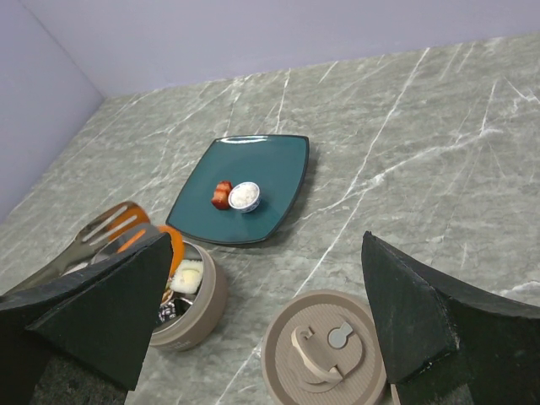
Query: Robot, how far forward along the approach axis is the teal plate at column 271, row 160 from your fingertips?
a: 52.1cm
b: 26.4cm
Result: b: 26.4cm
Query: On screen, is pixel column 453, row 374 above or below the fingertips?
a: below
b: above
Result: a: below
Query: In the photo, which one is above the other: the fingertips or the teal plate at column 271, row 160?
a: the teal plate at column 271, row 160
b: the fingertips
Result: a: the teal plate at column 271, row 160
